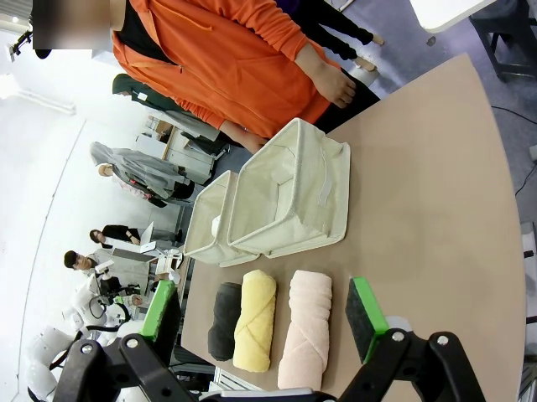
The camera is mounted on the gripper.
(1) Quick check: width of the yellow towel at <258, 301>? (Unit: centimeters)
Solution: 7.4
(2) Which is closer: the pale pink towel at <303, 363>, the yellow towel at <258, 301>?
Solution: pale pink towel
(3) Compute the norm of the vector from the pale pink towel at <303, 363> to the yellow towel at <258, 301>. (Unit: centimeters)
Solution: 20.9
